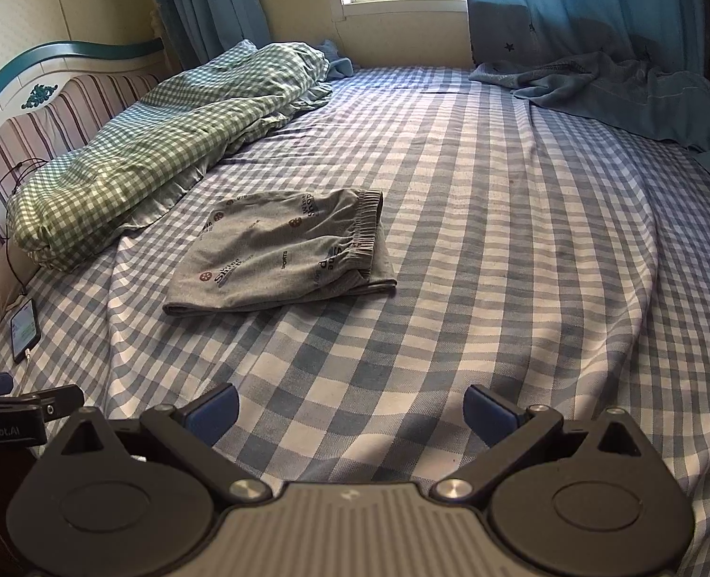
Given 400 mm, is the surface at x=485, y=69 nearer the camera than that?
a: No
b: Yes

a

Identify whichever of the surface at x=589, y=432 and the surface at x=229, y=313 lies farther from the camera.
a: the surface at x=589, y=432
b: the surface at x=229, y=313

b

i need the depth for the surface at x=147, y=138
a: 3753 mm
b: 631 mm
c: 2071 mm
d: 1143 mm

b

Would you say the surface at x=408, y=30 sits under 420 mm away from the camera?
a: No
b: Yes

a

What's the z-distance of the surface at x=502, y=68 from the camera?
a: 2439 mm
b: 618 mm
c: 976 mm
d: 1543 mm

c

